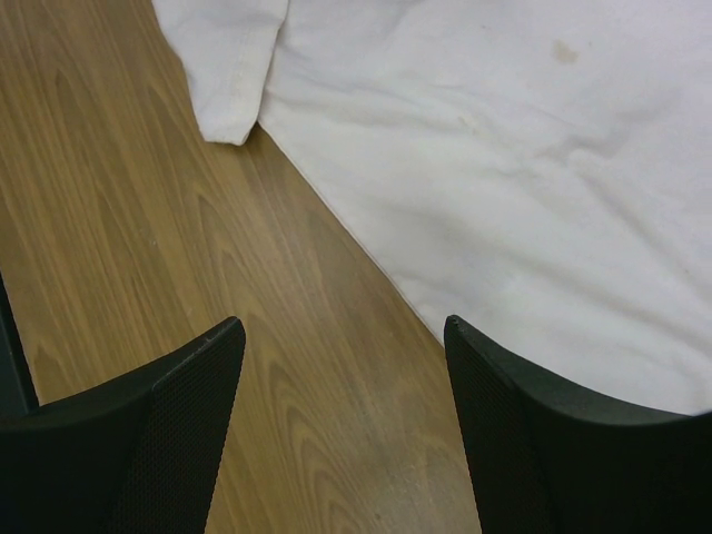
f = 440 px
Measure the gap from the fingertips to the white cloth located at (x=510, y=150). Use m.
About 0.162 metres.
